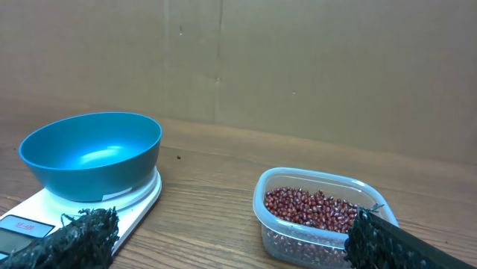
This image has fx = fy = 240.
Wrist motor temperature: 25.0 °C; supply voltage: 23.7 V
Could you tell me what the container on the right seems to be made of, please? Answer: It seems to be made of clear plastic.
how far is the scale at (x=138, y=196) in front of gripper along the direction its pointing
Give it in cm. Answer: Approximately 18.3 centimetres
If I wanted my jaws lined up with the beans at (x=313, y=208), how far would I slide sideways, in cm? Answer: Right by 9.7 centimetres
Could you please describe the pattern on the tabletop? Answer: The tabletop has a brown wood-grain pattern with streaks running along it.
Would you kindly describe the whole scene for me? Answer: A blue bowl sits on a white scale at the left, and a clear container holding dark red beans stands to the right. Both are on a brown tabletop in front of a plain beige surface. Dark gripper fingers show at the lower corners.
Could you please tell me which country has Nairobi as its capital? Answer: Kenya
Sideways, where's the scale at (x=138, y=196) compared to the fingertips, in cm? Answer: Left by 13.1 centimetres
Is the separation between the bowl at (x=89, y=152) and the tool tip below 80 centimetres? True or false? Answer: True
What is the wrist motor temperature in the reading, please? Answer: 25.0 °C
